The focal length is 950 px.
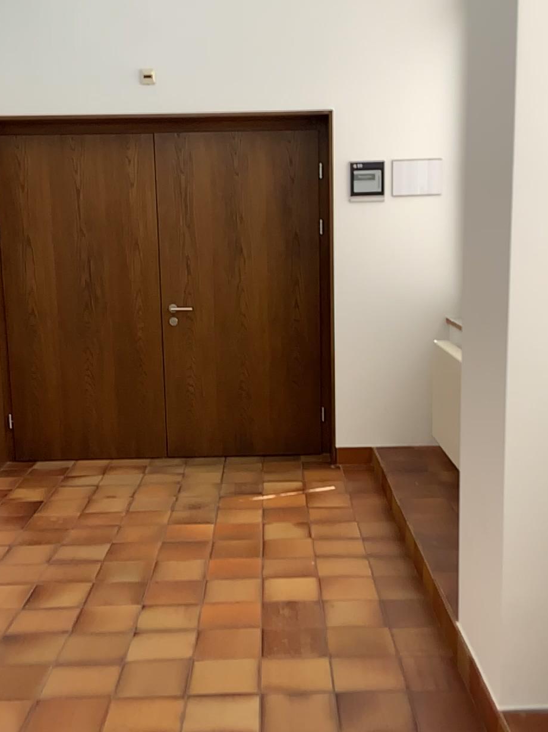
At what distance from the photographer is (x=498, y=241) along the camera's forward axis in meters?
2.74

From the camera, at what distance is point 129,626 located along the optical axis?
3.66 meters

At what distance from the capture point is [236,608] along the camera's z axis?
12.5 ft

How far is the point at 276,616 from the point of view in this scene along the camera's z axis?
3.73 metres

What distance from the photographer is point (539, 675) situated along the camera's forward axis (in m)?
2.84

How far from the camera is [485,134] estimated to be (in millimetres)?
2737

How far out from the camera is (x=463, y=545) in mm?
2967

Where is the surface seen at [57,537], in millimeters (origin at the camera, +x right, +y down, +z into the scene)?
(-1071, 846, 4685)

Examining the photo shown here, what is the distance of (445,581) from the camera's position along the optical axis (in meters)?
3.96

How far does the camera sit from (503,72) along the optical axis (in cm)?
261

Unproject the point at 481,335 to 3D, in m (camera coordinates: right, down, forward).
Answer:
(0.64, -0.09, 2.91)
